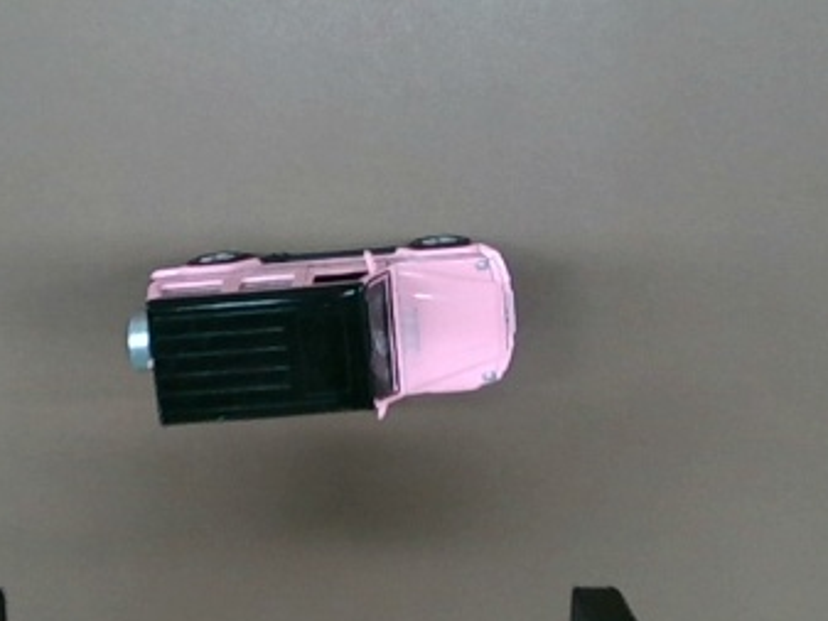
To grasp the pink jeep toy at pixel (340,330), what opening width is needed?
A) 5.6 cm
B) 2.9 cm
A)
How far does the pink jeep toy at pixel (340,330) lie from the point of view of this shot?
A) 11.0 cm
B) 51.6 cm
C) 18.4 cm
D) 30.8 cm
D)
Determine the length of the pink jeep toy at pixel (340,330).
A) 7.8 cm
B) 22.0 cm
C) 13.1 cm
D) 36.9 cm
C)
